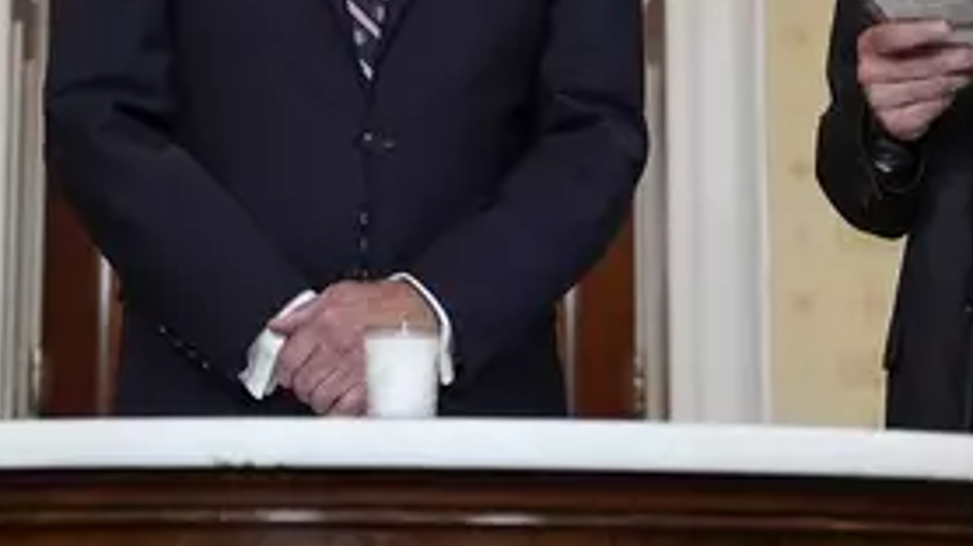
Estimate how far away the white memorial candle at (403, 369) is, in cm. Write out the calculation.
Opposite edges: (403, 331), (403, 419)
Actual span ≈ 7.0 cm
Span in the image = 419 − 331 = 88 px
Focal length ≈ 3070 px
Distance from the camera = focal length × actual span / span in the image = 3070 × 7.0 / 88 = 244.2 cm
